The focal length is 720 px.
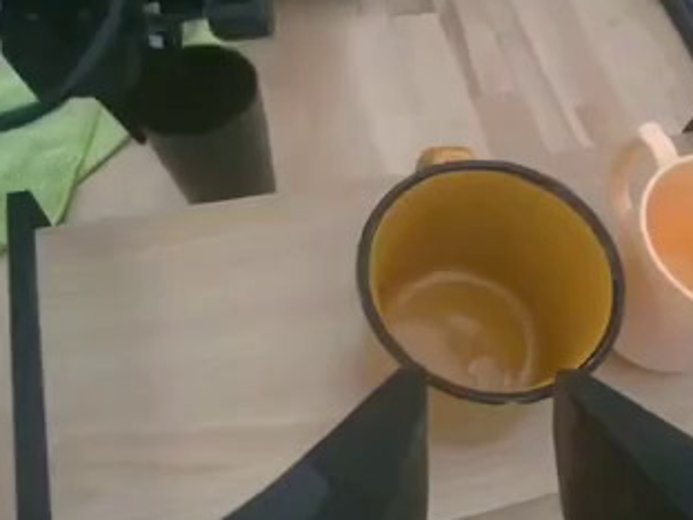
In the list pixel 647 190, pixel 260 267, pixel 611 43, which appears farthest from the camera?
pixel 611 43

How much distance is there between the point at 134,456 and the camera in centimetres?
34.3

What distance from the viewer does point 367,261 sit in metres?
0.292

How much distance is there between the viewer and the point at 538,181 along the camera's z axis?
313mm

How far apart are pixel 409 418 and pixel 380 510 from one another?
0.022 metres

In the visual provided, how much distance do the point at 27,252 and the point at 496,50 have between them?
476mm

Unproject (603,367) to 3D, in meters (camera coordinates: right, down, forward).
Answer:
(0.138, 0.058, 0.375)

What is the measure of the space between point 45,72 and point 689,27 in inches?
23.97

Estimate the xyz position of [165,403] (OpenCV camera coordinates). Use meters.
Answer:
(-0.085, 0.069, 0.356)

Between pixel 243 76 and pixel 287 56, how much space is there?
0.207 metres

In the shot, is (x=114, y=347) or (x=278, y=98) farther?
(x=278, y=98)

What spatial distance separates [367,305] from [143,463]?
13.9 centimetres

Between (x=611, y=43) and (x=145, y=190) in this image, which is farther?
(x=611, y=43)

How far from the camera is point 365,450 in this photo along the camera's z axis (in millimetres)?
76

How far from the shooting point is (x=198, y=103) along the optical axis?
47.9cm

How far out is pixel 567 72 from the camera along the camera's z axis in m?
0.671

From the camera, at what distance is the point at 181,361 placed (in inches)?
14.45

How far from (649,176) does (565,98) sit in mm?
327

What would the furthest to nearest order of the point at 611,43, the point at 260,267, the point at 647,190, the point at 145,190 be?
the point at 611,43
the point at 145,190
the point at 260,267
the point at 647,190

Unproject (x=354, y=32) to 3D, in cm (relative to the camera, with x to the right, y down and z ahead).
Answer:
(0.9, -21.0, 68.1)

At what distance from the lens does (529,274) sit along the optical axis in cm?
35.0

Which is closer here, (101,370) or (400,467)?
(400,467)

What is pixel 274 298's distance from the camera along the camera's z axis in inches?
15.21
